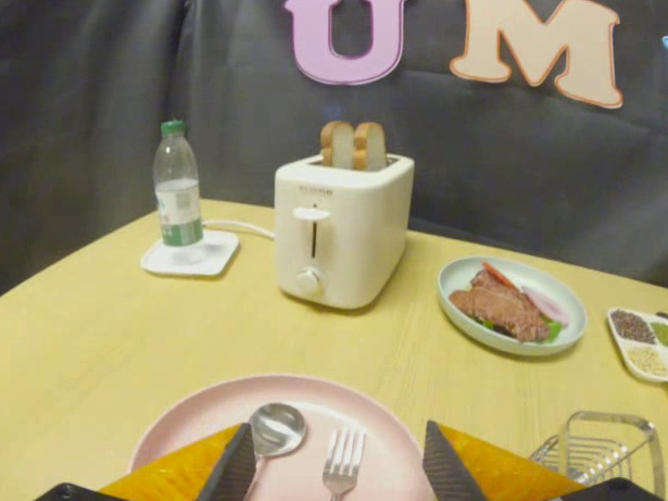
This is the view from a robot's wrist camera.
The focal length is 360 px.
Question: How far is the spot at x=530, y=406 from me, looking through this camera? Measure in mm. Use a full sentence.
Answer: The distance from the camera to the spot at x=530, y=406 is 267 mm.

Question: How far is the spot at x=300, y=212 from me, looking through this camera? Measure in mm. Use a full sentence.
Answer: The distance from the camera to the spot at x=300, y=212 is 357 mm.

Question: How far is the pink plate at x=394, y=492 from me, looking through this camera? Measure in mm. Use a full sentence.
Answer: The distance from the camera to the pink plate at x=394, y=492 is 184 mm.

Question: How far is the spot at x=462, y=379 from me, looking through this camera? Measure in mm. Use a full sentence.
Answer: The distance from the camera to the spot at x=462, y=379 is 307 mm.

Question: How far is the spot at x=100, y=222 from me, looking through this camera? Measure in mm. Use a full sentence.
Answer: The distance from the camera to the spot at x=100, y=222 is 779 mm.

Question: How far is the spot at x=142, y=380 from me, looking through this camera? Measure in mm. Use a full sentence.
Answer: The distance from the camera to the spot at x=142, y=380 is 286 mm.

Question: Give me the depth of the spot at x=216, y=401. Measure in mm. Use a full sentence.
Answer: In camera coordinates, the spot at x=216, y=401 has a depth of 246 mm.

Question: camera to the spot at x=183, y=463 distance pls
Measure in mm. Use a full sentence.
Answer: The spot at x=183, y=463 appears at a camera distance of 93 mm.

